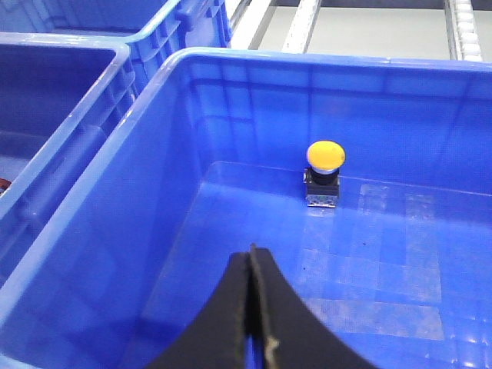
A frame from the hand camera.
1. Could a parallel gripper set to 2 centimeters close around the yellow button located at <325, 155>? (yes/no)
No
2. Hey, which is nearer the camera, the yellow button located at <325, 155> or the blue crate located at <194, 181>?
The yellow button
